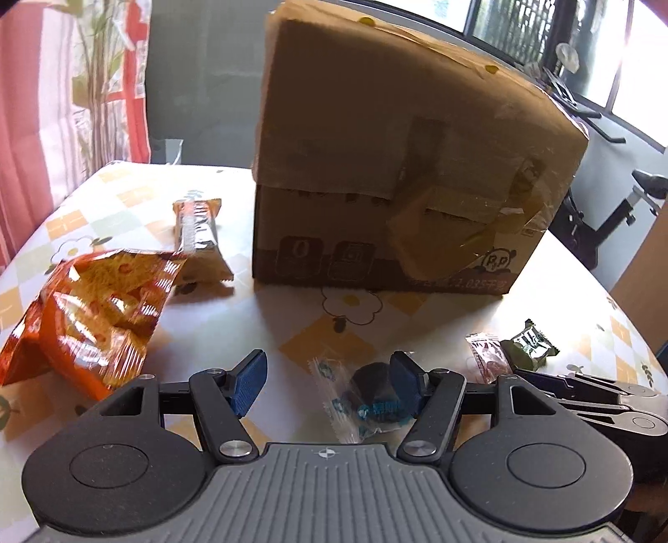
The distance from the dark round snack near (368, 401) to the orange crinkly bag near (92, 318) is 18.7 centimetres.
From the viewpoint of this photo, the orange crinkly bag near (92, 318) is 14.5 centimetres away.
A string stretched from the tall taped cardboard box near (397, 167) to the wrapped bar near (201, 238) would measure 17.6 centimetres.
